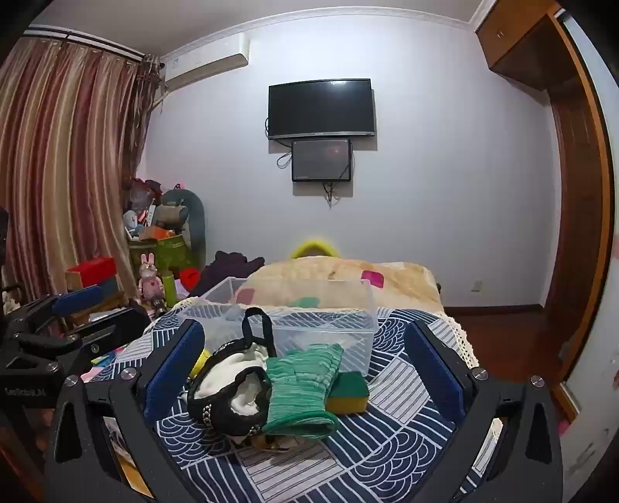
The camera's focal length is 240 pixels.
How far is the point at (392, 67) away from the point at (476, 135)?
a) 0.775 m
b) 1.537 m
a) 0.775 m
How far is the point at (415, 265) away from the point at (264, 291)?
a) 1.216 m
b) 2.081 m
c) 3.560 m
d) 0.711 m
d) 0.711 m
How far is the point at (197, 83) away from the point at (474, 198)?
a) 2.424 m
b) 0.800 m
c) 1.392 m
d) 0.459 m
a) 2.424 m
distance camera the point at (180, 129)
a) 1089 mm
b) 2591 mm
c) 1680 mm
c) 1680 mm
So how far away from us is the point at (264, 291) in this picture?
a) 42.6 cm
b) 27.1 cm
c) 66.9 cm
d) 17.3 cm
a) 42.6 cm
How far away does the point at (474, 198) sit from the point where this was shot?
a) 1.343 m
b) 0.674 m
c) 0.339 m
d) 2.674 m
a) 1.343 m
